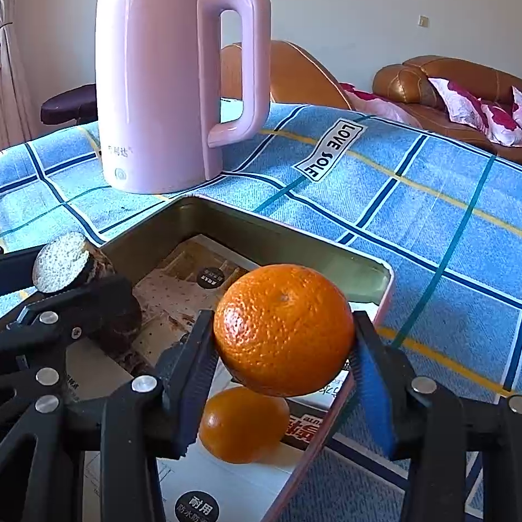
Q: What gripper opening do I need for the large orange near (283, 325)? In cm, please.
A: Approx. 4.4 centimetres.
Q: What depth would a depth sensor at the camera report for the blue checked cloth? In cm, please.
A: Approx. 20.5 centimetres.
